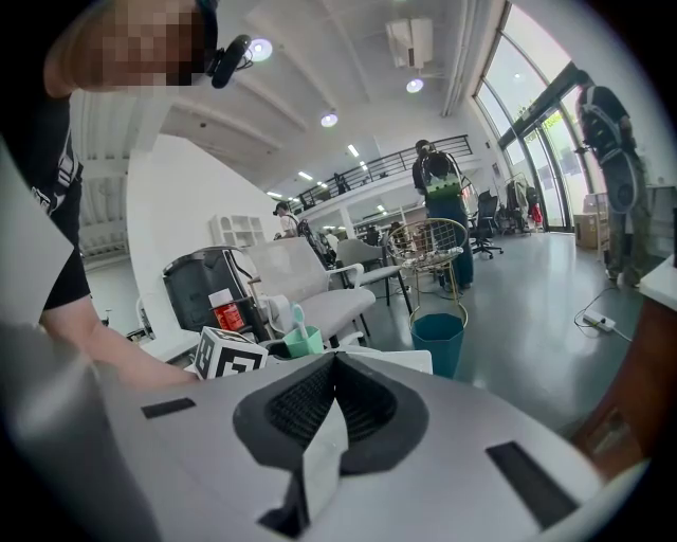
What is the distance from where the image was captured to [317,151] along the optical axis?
5534mm

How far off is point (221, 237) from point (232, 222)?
1.175 feet

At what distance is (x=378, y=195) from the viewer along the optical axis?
5410mm

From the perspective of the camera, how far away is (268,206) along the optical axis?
342.2 centimetres

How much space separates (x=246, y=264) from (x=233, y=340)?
2.218 meters

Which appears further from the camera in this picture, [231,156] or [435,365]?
[231,156]

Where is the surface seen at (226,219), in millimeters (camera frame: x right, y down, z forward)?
(-1873, -872, 2291)

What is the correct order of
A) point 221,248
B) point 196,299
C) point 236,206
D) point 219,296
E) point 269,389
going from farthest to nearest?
point 236,206
point 221,248
point 196,299
point 219,296
point 269,389

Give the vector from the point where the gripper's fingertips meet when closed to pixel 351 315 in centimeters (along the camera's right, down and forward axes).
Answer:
(6.6, 15.0, 60.8)

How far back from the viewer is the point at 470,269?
1.354 m

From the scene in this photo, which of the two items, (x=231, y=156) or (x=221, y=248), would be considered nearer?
(x=221, y=248)

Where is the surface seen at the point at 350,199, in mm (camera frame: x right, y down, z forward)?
(439, -2683, 5633)

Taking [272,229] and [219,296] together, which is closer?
[219,296]

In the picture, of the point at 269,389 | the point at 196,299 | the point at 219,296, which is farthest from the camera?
the point at 196,299

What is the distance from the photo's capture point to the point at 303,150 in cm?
535.2

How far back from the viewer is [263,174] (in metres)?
5.553

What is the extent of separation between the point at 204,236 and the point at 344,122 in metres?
6.053

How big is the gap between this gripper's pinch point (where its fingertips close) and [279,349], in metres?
0.197

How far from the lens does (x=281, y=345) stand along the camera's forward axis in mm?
259

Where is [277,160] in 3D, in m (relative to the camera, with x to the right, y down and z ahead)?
(-2.414, -4.400, 5.349)

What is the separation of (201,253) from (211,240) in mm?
1544

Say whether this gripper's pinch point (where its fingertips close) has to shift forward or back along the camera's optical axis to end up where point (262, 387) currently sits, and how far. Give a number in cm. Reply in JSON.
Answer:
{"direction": "back", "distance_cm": 4.8}

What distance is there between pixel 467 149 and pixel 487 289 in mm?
5225

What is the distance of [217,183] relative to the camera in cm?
232.5

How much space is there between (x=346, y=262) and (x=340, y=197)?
4960 mm

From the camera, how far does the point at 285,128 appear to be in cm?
445.5

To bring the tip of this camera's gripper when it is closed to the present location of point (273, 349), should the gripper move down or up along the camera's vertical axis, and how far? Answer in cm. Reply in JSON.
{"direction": "down", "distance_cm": 8.2}
